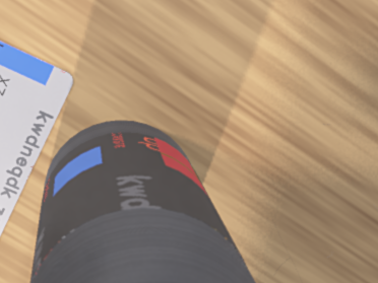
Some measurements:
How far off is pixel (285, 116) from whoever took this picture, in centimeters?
21.4 cm

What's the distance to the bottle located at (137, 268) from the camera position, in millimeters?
117 mm

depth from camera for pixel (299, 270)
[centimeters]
23.2 cm

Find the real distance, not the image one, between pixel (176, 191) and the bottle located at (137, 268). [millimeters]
35 mm

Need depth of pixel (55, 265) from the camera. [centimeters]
12.5 cm

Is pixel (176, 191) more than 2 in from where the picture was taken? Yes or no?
yes

